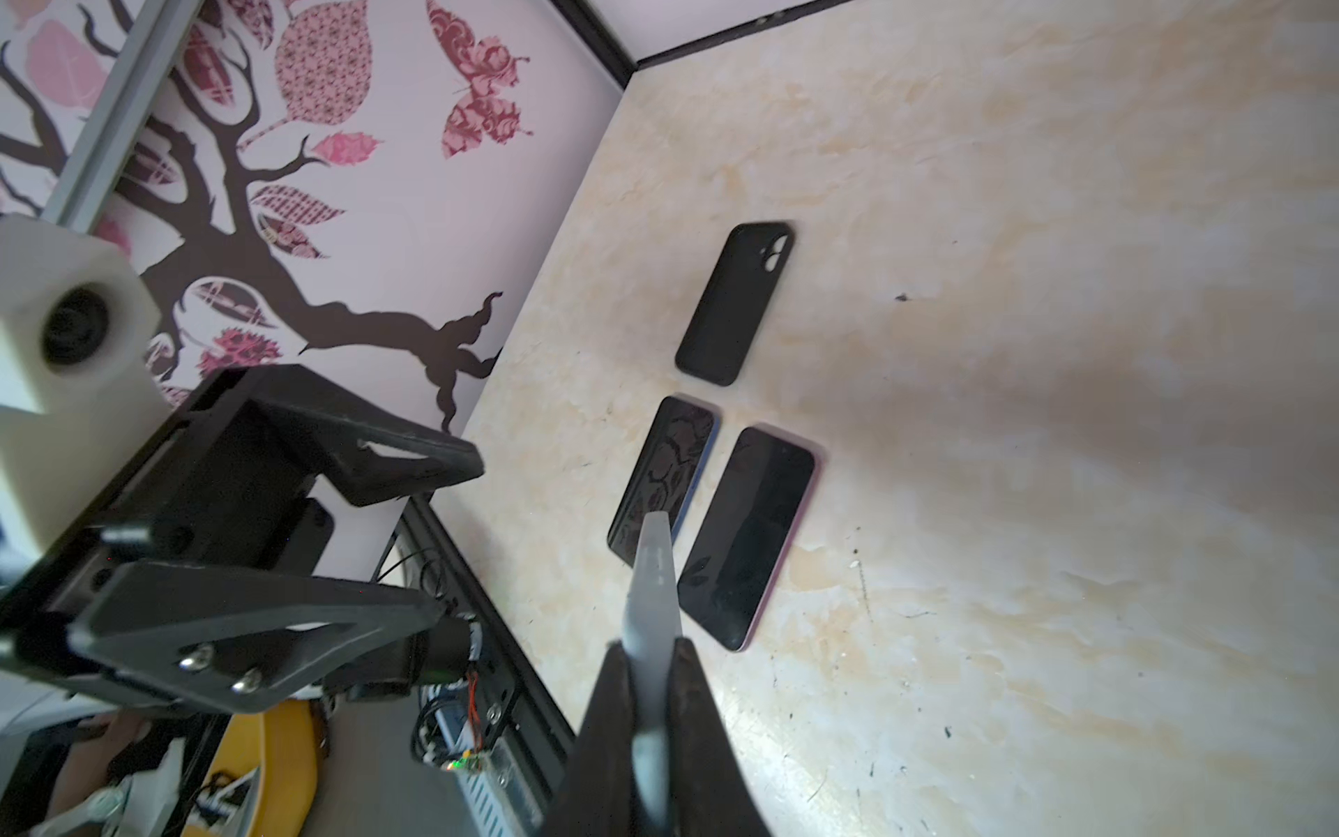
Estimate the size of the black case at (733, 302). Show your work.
True span ≈ 15.3 cm
Opposite edges: (701, 378), (768, 222)
Span in the image = √((768 − 701)² + (378 − 222)²) = 170 px
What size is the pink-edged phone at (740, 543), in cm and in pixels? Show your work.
True span ≈ 14.4 cm
Opposite edges: (705, 629), (783, 440)
Span in the image = √((783 − 705)² + (629 − 440)²) = 204 px
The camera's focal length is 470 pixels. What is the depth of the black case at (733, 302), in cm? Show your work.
Distance = focal length × true span / span in the image = 470 × 15.3 / 170 = 42.3 cm
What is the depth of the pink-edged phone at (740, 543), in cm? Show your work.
Distance = focal length × true span / span in the image = 470 × 14.4 / 204 = 33.2 cm
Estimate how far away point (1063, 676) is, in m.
0.227
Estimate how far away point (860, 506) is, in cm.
31.3
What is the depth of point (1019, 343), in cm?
28.5
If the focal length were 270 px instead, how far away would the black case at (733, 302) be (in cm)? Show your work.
Distance = focal length × true span / span in the image = 270 × 15.3 / 170 = 24.3 cm
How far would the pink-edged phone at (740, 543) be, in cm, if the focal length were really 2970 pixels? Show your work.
Distance = focal length × true span / span in the image = 2970 × 14.4 / 204 = 209.6 cm
